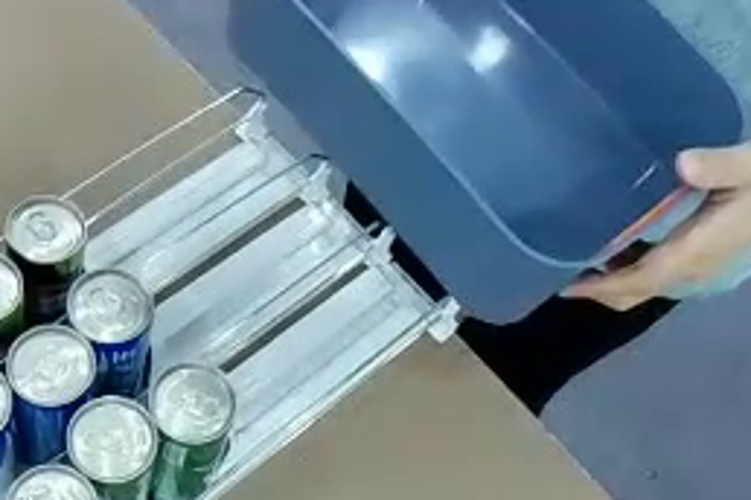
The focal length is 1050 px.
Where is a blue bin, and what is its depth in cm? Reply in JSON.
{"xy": [426, 13], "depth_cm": 68.3}
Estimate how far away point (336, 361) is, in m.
0.783
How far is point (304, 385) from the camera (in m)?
0.770
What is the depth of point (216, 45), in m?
1.996
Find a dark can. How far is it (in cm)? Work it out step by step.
Pixel: (50, 361)
Opposite edges: (15, 399), (88, 390)
Apparent size = √((88 - 15)² + (399 - 390)²) = 74 px
Physical size ≈ 4.2 cm
Distance = focal length × physical size / apparent size = 1050 × 4.2 / 74 = 59.6 cm
